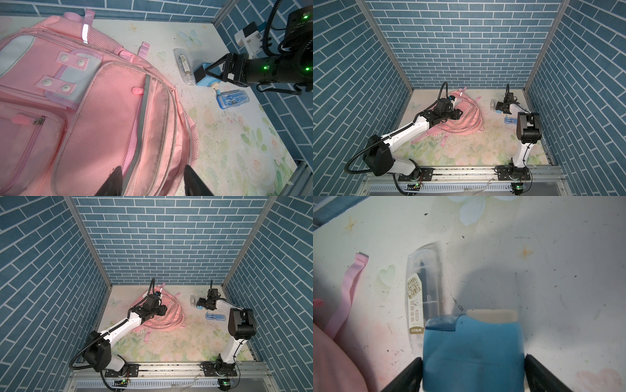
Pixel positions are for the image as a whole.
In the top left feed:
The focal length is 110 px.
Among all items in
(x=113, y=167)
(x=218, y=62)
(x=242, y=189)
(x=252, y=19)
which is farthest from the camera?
(x=252, y=19)

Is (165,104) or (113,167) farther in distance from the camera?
(165,104)

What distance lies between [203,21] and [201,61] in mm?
290

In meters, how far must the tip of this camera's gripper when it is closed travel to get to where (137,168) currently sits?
0.102

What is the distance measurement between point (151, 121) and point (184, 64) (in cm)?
26.1

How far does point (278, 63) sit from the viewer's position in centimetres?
22.3

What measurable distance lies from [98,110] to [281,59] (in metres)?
0.369

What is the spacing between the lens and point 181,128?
0.257 m

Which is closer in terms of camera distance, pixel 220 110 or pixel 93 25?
pixel 93 25

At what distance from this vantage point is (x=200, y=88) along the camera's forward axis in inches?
15.95

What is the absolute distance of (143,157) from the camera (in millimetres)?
199

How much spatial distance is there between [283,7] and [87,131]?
2.475 feet

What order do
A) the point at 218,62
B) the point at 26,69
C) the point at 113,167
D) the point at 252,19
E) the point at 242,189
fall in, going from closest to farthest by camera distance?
1. the point at 113,167
2. the point at 26,69
3. the point at 218,62
4. the point at 242,189
5. the point at 252,19

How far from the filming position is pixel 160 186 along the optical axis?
0.198 metres

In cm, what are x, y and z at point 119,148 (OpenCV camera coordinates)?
(-5.4, 6.3, 17.9)

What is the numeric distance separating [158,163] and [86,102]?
0.532 ft

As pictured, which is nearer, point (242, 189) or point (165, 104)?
point (165, 104)

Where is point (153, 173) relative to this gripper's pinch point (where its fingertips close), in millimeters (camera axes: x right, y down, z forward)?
(2, 57, 97)

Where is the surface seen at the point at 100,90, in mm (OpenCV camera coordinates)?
(-100, -29, 210)

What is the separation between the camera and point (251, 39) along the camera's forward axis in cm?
26.6

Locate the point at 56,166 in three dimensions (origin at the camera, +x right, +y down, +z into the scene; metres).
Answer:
(-0.131, 0.076, 0.149)

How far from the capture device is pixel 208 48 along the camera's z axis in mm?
502

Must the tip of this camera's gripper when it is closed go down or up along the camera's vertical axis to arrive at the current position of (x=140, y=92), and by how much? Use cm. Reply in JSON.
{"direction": "up", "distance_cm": 7.8}

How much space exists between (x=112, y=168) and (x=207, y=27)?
2.292 ft

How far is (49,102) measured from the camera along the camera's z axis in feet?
0.619

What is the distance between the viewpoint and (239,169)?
1.139 feet

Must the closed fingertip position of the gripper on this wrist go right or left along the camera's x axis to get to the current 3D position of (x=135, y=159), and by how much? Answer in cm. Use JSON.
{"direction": "left", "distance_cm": 2.7}
